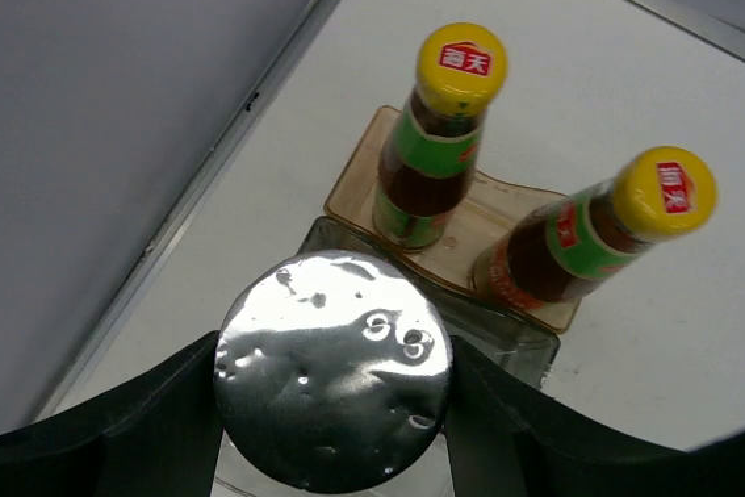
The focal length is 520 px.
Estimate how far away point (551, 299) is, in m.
0.270
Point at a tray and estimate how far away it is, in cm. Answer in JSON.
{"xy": [494, 205], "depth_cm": 36.1}
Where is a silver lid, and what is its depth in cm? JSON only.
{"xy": [333, 355], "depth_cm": 12.1}
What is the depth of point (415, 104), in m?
0.207
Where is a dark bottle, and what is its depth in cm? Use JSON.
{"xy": [427, 162], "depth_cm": 23.1}
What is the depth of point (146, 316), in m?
0.361
